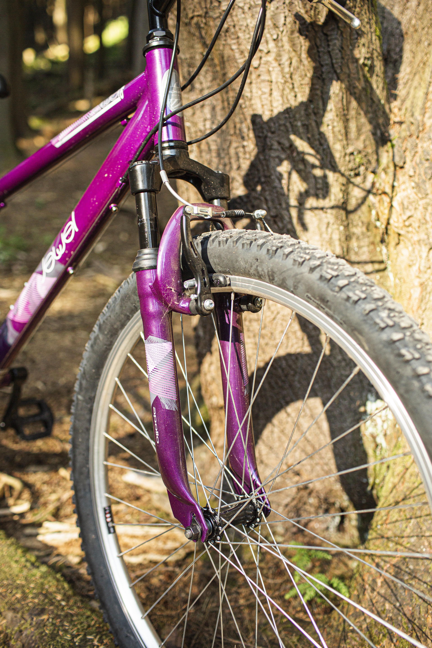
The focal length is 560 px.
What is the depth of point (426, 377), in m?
0.473
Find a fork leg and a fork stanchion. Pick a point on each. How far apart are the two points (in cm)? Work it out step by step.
Fork leg: pixel (166, 402), depth ≈ 62.7 cm
Fork stanchion: pixel (146, 212), depth ≈ 61.8 cm
Difference in the image plane ≈ 21.2 cm
Depth difference = 62.7 - 61.8 = 0.9 cm
Total distance = √(difference in the image plane² + depth difference²) = √(21.2² + 0.9²) = 21.2 cm
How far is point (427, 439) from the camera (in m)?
0.474
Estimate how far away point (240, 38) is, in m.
0.780
